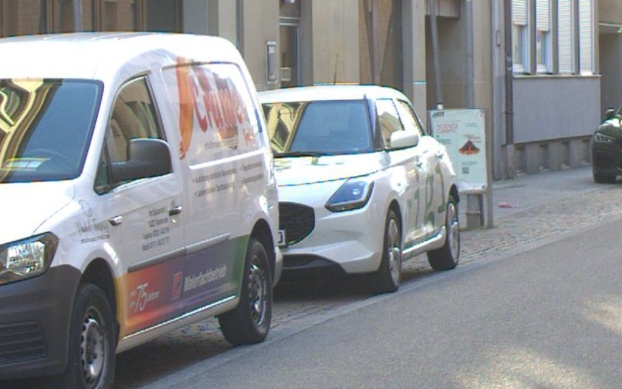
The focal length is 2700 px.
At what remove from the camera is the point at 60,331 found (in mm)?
12066

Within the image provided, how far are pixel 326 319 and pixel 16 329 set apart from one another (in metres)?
5.48

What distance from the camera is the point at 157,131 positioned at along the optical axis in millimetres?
14041

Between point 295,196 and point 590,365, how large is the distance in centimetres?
274

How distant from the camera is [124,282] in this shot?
12966 millimetres

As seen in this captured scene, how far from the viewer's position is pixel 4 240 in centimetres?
1215

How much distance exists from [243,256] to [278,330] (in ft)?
2.68

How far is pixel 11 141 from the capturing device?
14437 millimetres

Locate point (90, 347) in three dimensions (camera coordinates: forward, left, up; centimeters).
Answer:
(1224, 100, -69)

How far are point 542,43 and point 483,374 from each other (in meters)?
27.5

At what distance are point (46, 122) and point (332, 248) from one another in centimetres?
450

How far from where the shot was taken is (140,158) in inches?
515

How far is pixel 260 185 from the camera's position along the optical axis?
49.6ft

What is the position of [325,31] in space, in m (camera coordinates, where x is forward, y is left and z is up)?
(30.56, -0.17, 1.83)

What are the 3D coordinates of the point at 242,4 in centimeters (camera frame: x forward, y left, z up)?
(2757, 70, 193)

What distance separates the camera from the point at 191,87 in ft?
47.2

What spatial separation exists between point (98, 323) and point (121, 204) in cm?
76

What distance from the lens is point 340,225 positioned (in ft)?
60.8
